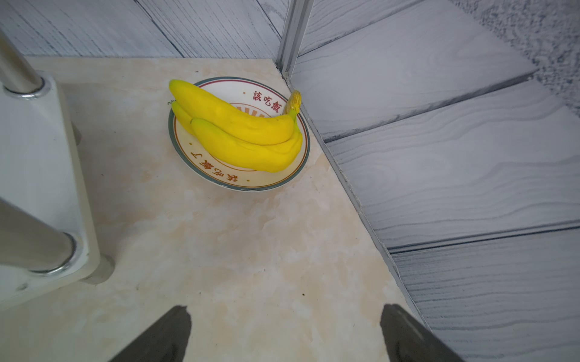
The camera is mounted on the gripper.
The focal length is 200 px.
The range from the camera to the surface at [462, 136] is 25.0 cm.
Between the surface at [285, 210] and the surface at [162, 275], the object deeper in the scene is the surface at [285, 210].
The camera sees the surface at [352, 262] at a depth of 27.4 cm.
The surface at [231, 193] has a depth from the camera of 26.4 cm.
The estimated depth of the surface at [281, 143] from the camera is 25.6 cm.
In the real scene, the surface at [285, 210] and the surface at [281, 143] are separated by 8.4 cm, point to point.
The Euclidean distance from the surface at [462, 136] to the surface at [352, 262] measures 20.1 cm.
